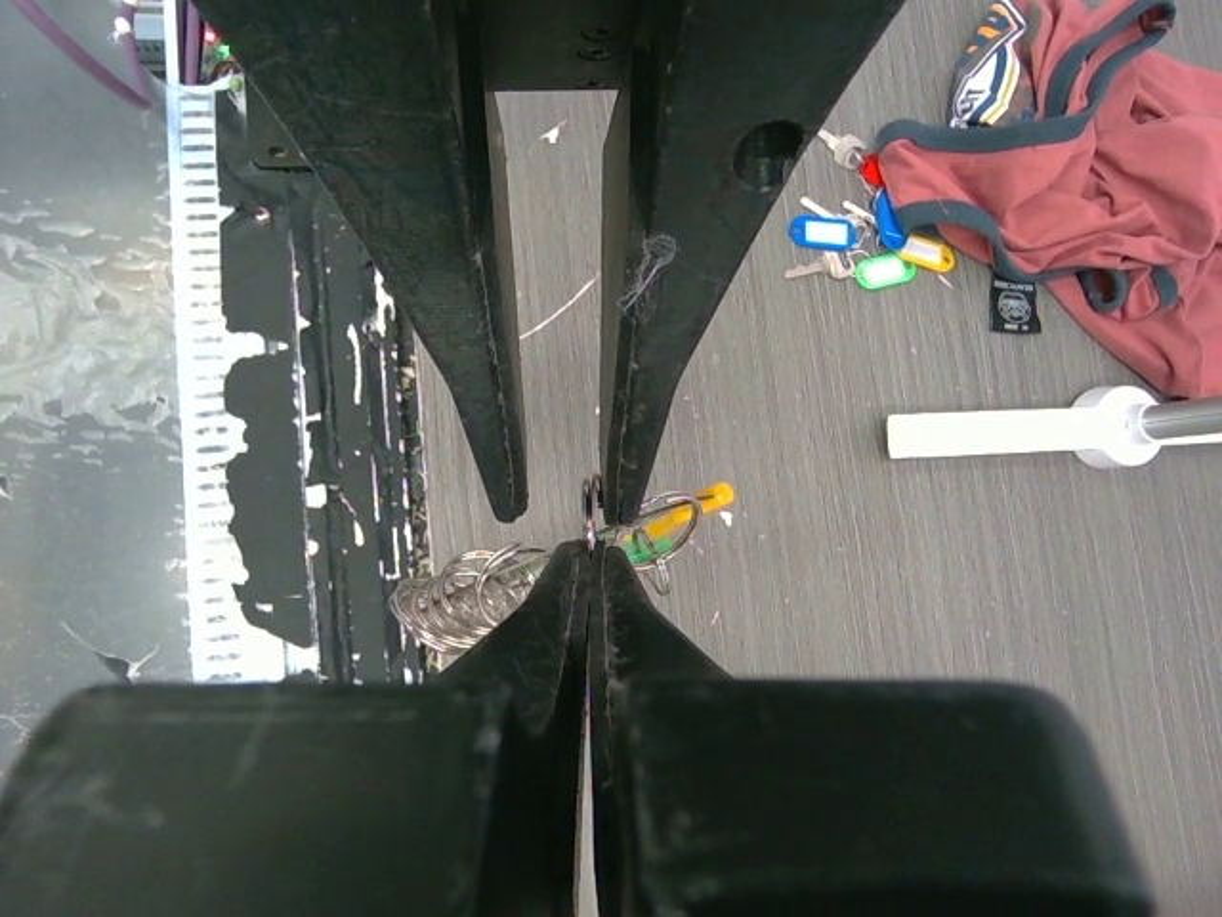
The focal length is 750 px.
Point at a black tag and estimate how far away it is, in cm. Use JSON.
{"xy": [1012, 297], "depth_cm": 54.4}
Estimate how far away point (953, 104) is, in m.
0.542
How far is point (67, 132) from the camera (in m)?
0.444
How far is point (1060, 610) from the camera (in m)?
0.527
